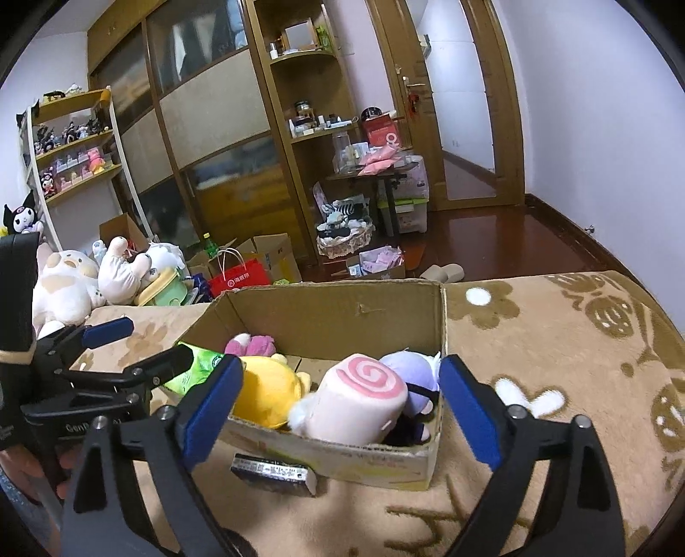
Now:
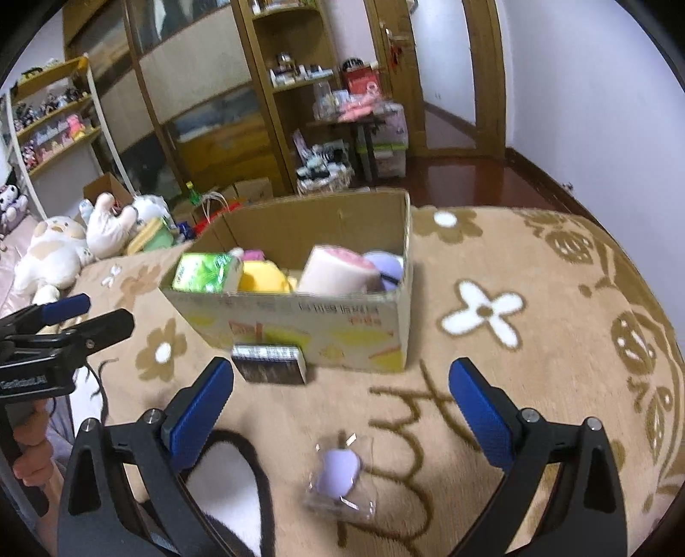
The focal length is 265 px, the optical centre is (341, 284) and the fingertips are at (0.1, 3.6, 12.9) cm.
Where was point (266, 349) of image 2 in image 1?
[270, 466]
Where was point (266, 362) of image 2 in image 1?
[269, 478]
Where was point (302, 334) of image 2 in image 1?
[312, 459]
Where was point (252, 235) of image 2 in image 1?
[261, 319]
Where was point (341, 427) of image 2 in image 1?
[353, 546]
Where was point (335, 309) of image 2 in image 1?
[353, 455]
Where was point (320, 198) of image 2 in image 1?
[337, 285]
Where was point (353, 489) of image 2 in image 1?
out of view
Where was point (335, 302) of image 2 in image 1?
[353, 451]
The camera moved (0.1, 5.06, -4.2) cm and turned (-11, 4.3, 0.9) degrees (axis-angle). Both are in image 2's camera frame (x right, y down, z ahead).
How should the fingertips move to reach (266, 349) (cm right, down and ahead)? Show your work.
In image 1: (270, 466)
Lens distortion: too large to triangulate
Depth by eye ≈ 22.8 cm
Right of the camera ≈ -6.8 cm
Down from the camera ≈ 5.9 cm
From the fingertips = (right, down, depth) − fingertips = (-6.8, 5.9, 22.8) − (0.1, 3.6, 12.9) = (-6.9, 2.3, 9.9) cm
Between the fingers? no
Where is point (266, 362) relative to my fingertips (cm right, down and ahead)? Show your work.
In image 1: (269, 478)
Lens distortion: too large to triangulate
Depth by eye ≈ 22.2 cm
Right of the camera ≈ -6.7 cm
Down from the camera ≈ 6.9 cm
From the fingertips = (right, down, depth) − fingertips = (-6.7, 6.9, 22.2) − (0.1, 3.6, 12.9) = (-6.8, 3.3, 9.3) cm
Between the fingers? no
